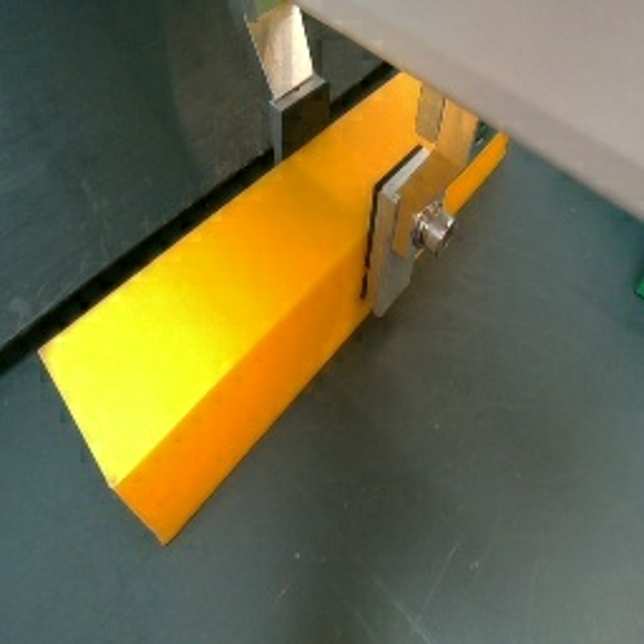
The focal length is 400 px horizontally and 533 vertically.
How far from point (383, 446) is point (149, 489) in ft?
0.225

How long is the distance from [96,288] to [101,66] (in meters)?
0.065

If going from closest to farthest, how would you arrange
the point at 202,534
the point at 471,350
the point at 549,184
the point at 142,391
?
the point at 142,391, the point at 202,534, the point at 471,350, the point at 549,184

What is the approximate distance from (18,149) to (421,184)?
0.452ft

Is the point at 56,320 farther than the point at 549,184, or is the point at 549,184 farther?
the point at 549,184

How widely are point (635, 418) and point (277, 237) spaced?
0.123 metres

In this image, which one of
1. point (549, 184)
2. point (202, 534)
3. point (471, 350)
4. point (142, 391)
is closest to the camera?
point (142, 391)

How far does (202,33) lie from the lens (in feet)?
0.569

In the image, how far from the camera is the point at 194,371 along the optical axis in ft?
0.311

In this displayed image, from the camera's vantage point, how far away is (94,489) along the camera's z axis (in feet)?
0.391

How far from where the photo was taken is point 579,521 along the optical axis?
0.366ft

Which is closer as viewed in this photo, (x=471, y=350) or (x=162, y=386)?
(x=162, y=386)

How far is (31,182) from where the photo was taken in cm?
13.9

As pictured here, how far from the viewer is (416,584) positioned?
4.13 inches

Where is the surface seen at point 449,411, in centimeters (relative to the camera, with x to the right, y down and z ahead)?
(4.4, 2.1, 13.0)

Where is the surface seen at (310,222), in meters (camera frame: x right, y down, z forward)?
(-0.001, -0.023, 0.118)

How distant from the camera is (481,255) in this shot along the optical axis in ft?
0.540

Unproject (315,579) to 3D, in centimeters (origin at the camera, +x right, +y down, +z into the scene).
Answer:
(0.0, 5.2, 10.6)

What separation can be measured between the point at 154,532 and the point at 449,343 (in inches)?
4.16

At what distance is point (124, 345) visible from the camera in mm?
97

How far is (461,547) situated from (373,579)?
26mm

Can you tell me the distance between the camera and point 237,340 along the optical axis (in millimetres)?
99

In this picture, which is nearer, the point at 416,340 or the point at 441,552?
the point at 441,552
